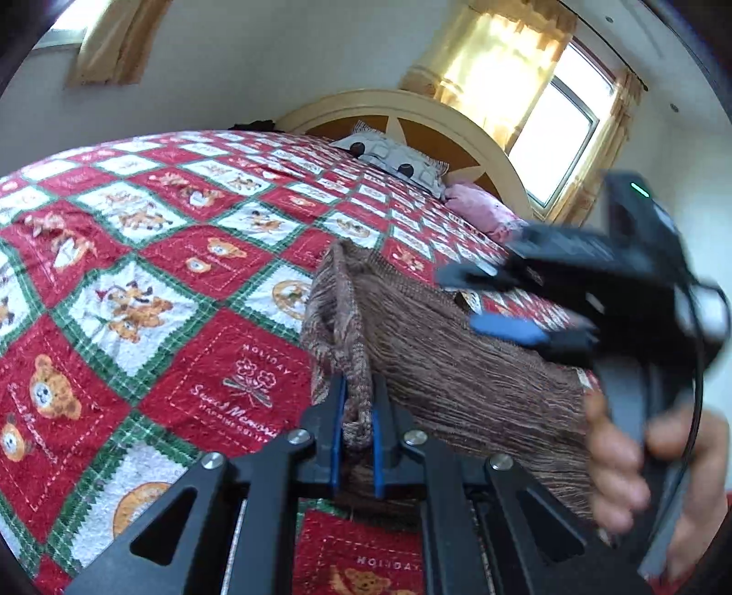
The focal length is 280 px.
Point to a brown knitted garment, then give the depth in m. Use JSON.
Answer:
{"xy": [439, 366], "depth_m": 0.212}

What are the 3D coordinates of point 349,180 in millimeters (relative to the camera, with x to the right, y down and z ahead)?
(-21, -354, 694)

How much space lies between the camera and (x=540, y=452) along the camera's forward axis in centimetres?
17.6

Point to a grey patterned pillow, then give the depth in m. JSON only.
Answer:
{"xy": [394, 155], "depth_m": 1.210}

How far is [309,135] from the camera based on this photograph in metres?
1.35

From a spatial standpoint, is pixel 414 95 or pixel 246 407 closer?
pixel 246 407

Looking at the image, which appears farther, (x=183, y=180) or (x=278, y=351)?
(x=183, y=180)

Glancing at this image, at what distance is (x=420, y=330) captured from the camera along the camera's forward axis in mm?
241

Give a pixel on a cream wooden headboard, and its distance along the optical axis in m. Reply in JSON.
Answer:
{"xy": [412, 110], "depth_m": 1.267}

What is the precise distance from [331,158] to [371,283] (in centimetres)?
81.0

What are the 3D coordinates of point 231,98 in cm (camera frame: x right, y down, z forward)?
(-84.3, -142.2, 131.7)

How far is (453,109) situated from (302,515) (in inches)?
69.48

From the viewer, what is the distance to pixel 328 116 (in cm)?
134.8

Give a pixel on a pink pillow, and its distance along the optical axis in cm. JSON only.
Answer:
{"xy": [481, 210], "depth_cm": 117.6}

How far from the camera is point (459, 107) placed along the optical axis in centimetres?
123.6

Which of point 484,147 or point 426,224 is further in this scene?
point 484,147

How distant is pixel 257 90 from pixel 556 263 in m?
2.00

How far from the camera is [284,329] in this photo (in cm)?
18.4

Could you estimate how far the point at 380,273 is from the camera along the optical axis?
0.941 ft

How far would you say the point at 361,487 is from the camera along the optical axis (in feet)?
0.35

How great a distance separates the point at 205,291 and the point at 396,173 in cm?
125.4
